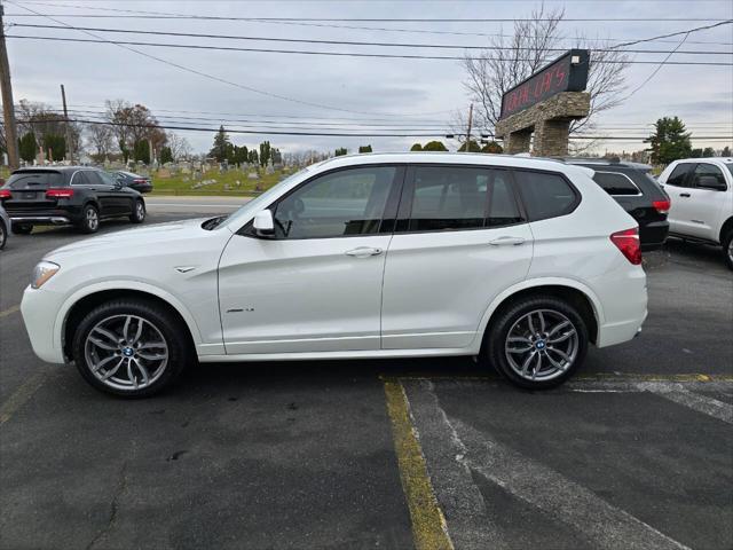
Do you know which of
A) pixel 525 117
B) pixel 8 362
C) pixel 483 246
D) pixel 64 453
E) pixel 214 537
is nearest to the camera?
pixel 214 537

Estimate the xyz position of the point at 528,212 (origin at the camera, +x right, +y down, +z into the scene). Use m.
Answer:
(1.22, -0.47, 3.73)

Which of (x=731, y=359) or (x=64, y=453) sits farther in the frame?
(x=731, y=359)

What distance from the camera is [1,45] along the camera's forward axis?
1772 cm

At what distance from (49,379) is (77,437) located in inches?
43.0

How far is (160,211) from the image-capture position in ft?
61.8

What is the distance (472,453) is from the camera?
301 cm

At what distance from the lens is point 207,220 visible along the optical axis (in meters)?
4.27

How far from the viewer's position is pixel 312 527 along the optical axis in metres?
2.38

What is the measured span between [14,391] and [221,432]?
5.99 feet

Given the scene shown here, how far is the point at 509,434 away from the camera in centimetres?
322

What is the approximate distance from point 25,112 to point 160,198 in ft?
190

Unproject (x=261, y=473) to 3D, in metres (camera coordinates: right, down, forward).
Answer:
(-0.59, 1.12, 2.80)

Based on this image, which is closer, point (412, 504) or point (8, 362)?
point (412, 504)

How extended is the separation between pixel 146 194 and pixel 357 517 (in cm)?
2977

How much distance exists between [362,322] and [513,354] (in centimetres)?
121

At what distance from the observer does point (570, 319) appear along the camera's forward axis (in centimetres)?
376

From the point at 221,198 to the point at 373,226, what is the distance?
2426cm

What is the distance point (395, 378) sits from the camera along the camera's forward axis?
160 inches

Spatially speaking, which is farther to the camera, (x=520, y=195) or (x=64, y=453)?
(x=520, y=195)

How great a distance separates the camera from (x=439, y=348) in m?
3.74

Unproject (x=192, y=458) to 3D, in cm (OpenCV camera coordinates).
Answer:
(-102, 109, 294)

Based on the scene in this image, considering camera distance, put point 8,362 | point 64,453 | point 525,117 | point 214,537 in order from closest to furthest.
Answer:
point 214,537
point 64,453
point 8,362
point 525,117
